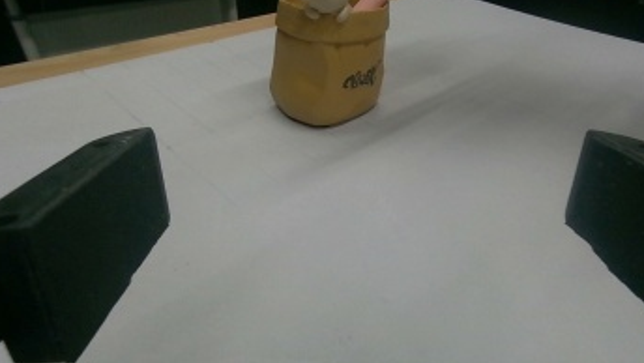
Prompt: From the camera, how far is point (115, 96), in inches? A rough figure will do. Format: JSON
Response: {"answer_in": 12}

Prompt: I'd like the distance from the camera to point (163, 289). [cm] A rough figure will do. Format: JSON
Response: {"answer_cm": 18}

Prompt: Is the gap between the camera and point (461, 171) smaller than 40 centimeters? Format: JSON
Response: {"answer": true}

